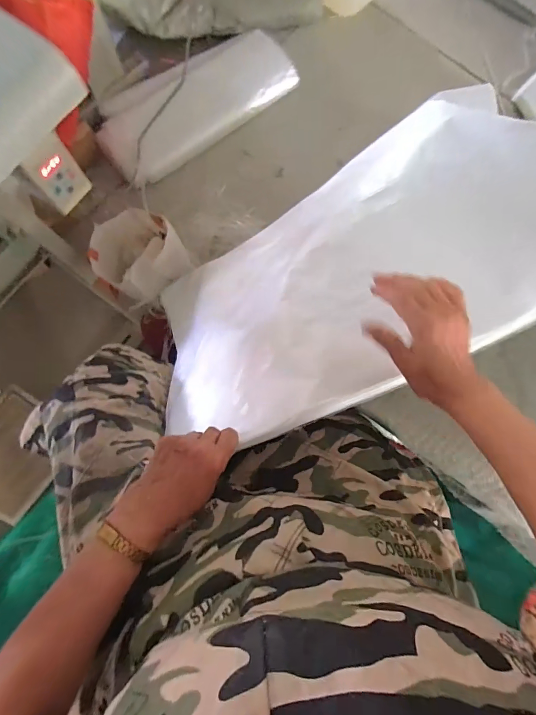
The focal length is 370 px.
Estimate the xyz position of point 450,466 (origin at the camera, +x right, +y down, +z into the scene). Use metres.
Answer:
(0.232, 0.138, 0.469)

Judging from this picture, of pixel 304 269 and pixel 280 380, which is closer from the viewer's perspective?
pixel 280 380

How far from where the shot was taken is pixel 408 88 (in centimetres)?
122.2

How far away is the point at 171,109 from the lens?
3.322ft

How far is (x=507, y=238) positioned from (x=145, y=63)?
114.2 cm

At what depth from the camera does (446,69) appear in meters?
1.225

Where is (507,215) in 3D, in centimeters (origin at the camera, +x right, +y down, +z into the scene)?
(33.2, -19.7, 51.2)

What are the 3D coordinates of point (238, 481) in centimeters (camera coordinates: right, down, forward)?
(-3.5, 14.8, 43.9)

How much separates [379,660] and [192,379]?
16.69 inches

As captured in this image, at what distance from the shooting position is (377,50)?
1.277 meters

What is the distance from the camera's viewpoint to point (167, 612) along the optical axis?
1.030 ft

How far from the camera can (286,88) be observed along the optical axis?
1.126m

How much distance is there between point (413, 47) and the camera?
127.0cm

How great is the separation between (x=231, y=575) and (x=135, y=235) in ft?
2.664

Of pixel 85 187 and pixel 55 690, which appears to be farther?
pixel 85 187

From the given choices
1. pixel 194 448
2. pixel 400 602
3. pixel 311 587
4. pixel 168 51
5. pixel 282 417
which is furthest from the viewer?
pixel 168 51

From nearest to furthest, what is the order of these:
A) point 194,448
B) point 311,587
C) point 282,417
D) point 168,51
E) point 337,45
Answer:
1. point 311,587
2. point 194,448
3. point 282,417
4. point 168,51
5. point 337,45

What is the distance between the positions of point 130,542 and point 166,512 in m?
0.038

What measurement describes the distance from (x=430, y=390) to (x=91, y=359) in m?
0.515

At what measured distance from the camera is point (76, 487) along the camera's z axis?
43.4 cm

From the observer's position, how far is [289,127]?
1.154 metres

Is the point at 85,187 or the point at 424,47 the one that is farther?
the point at 424,47

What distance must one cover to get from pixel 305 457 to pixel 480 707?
280mm
